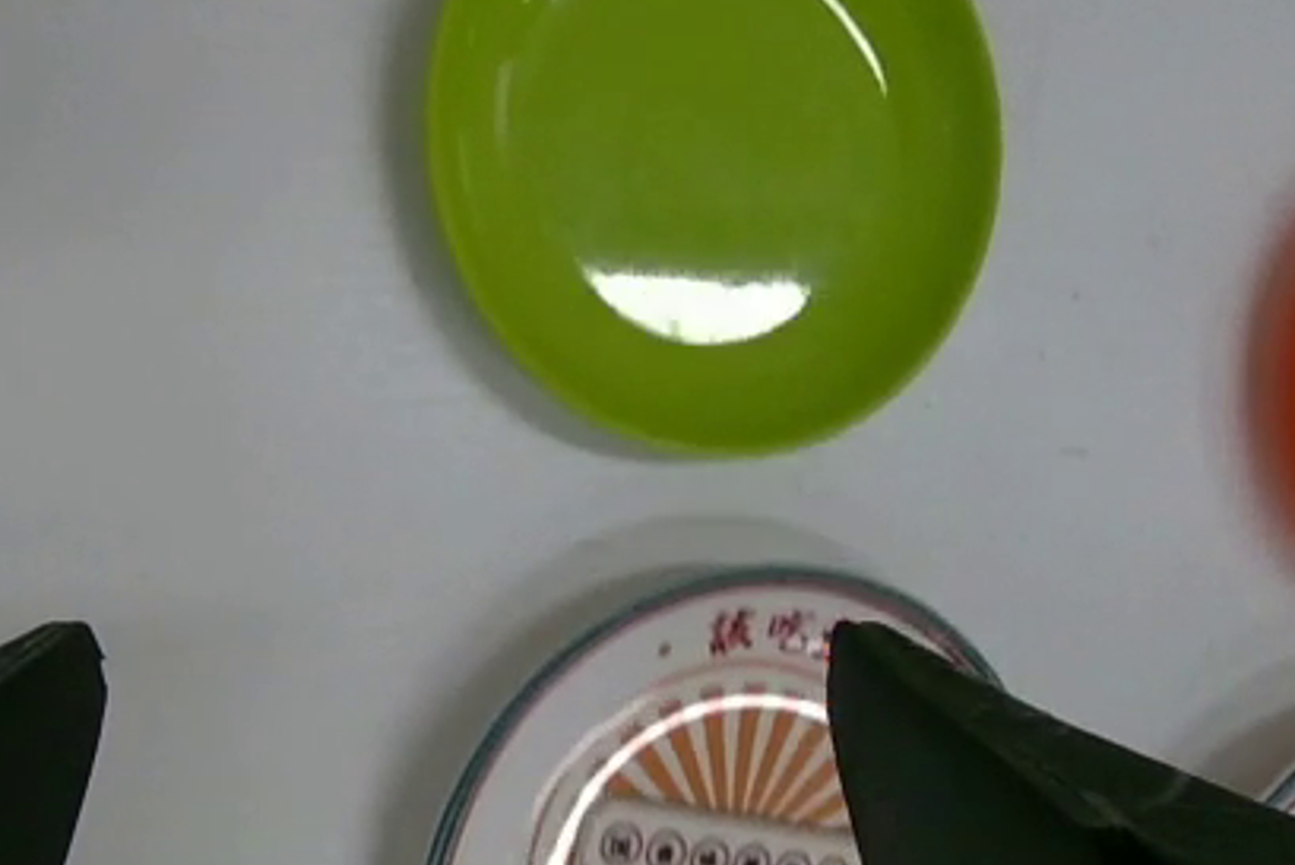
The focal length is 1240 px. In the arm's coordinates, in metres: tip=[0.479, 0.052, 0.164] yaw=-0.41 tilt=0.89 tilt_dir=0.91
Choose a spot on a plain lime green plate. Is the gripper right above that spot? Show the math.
Plain lime green plate: pixel (717, 102)
Going straight down, the gripper lands at: (298, 563)
Error right in the picture ≈ 0.101 m
Error up in the picture ≈ 0.111 m
Picture right, in the arm's axes = (cos(yaw), sin(yaw)) = (cos(-0.41), sin(-0.41)) = (0.917, -0.399)
Picture up, in the arm's axes = (-sin(yaw), cos(yaw)) = (0.399, 0.917)
Move = error right × picture right + error up × picture up = 0.101 × (0.917, -0.399) + 0.111 × (0.399, 0.917) = (0.137, 0.061) m
Goal = tip + move = (0.479, 0.052) + (0.137, 0.061) = (0.616, 0.113) m
Length of the move = √(0.137² + 0.061²) = 0.150 m
Lined up (within 0.02 m)? 0.150 ≥ 0.02, so no
